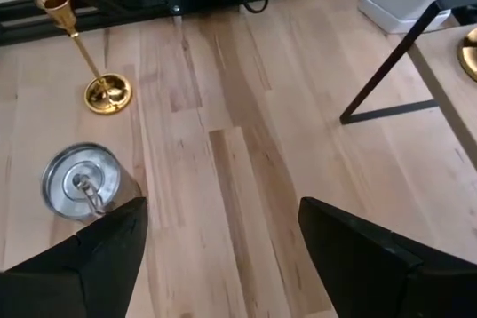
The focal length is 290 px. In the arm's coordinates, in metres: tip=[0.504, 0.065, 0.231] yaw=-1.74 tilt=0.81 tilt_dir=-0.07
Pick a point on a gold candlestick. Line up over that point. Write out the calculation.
Gold candlestick: pixel (108, 90)
Where the gripper would land: (233, 266)
Error right in the picture ≈ -0.165 m
Error up in the picture ≈ 0.231 m
Picture right, in the arm's axes = (cos(yaw), sin(yaw)) = (cos(-1.74), sin(-1.74)) = (-0.168, -0.986)
Picture up, in the arm's axes = (-sin(yaw), cos(yaw)) = (0.986, -0.168)
Move = error right × picture right + error up × picture up = -0.165 × (-0.168, -0.986) + 0.231 × (0.986, -0.168) = (0.255, 0.124) m
Target = tip + move = (0.504, 0.065) + (0.255, 0.124) = (0.759, 0.189) m
Length of the move = √(0.255² + 0.124²) = 0.284 m
Already lined up (within 0.02 m)? 0.284 ≥ 0.02, so no
